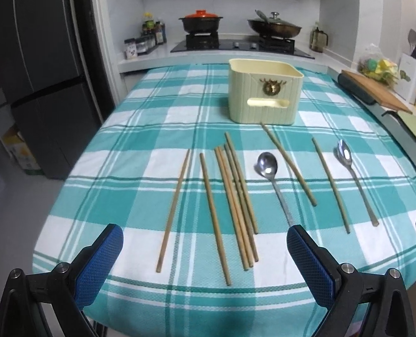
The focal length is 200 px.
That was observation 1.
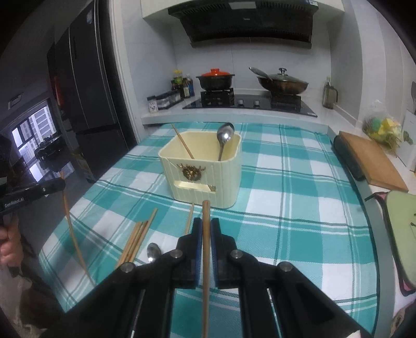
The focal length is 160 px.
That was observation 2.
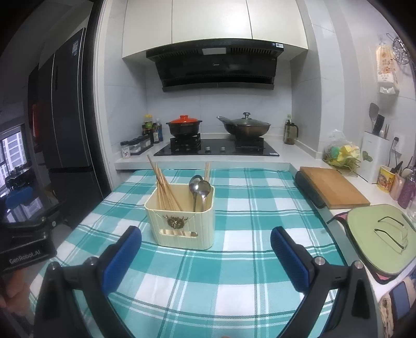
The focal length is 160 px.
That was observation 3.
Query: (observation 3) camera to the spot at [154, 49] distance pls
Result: 72 centimeters
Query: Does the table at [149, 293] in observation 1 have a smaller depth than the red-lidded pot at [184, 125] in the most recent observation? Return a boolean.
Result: true
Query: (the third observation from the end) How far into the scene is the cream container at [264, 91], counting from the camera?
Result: 37 centimeters
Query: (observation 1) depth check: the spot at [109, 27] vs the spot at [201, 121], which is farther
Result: the spot at [109, 27]
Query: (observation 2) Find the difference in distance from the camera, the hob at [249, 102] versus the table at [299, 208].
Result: 50 centimeters
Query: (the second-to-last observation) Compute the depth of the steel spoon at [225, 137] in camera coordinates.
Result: 35 centimeters
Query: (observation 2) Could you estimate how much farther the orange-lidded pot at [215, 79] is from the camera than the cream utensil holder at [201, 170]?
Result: 52 centimeters
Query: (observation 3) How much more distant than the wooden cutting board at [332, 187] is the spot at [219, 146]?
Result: 59 centimeters
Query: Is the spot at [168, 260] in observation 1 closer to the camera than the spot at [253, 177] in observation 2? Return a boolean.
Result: true
